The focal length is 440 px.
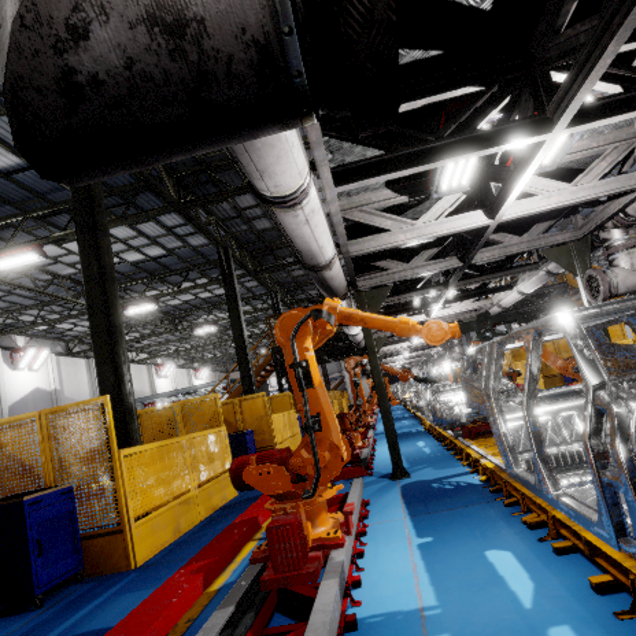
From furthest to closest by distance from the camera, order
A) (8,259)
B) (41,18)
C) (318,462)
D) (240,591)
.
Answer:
(8,259)
(318,462)
(240,591)
(41,18)

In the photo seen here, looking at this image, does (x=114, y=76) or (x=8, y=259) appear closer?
(x=114, y=76)

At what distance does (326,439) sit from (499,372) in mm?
1782

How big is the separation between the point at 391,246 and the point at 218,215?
40.6 feet

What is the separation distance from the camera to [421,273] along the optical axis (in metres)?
7.76

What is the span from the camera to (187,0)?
0.86 metres

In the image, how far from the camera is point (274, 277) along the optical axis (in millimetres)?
25818

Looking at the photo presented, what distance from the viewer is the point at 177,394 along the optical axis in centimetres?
3084

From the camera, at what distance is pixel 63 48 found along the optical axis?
89 centimetres

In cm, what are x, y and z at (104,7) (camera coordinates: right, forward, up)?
(-39, 86, 57)

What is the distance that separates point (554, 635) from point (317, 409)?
2201mm

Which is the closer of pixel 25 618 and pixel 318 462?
pixel 318 462

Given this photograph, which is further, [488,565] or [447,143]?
[447,143]

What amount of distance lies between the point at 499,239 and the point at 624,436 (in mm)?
6267

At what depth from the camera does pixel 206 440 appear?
8.57 metres

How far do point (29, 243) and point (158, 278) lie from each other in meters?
8.17

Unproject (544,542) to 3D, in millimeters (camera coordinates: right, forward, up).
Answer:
(1961, 3599, -1942)

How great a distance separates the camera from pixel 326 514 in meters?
3.84

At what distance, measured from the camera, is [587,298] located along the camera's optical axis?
7239 mm

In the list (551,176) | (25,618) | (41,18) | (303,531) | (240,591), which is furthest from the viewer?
(551,176)

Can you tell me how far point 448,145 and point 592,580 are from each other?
11.5ft

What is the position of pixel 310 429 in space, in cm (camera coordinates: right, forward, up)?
(-6, 355, -92)

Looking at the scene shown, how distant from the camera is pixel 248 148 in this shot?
2890mm
